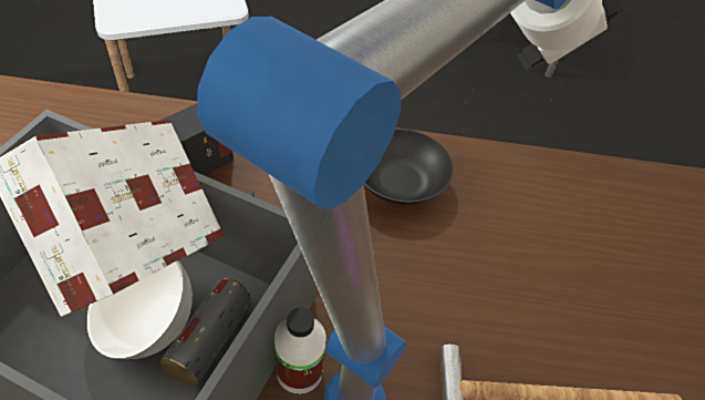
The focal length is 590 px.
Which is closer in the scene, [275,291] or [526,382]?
[275,291]

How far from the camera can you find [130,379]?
2.339 feet

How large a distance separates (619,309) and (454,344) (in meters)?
0.247

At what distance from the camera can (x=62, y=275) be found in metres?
0.525

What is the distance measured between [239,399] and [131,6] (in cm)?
146.9

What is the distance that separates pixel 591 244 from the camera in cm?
91.0

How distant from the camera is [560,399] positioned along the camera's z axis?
722mm

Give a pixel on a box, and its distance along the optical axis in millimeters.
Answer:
(103, 207), 543 millimeters

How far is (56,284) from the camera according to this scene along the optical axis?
20.81 inches

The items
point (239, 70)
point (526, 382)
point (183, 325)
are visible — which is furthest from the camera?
point (526, 382)

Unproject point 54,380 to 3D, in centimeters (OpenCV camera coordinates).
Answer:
(-36.5, 22.1, 70.4)

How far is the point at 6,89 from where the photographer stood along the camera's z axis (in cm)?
103.1

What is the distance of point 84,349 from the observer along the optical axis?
0.733 metres

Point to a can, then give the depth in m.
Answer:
(206, 331), 0.707 m

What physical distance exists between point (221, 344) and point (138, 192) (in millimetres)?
231

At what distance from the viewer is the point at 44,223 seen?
0.518m

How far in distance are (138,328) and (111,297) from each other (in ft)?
0.177

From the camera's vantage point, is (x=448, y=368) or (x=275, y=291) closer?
(x=275, y=291)

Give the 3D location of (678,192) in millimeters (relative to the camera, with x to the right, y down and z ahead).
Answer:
(534, -12, 995)

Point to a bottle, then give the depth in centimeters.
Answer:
(299, 351), 64.6 centimeters
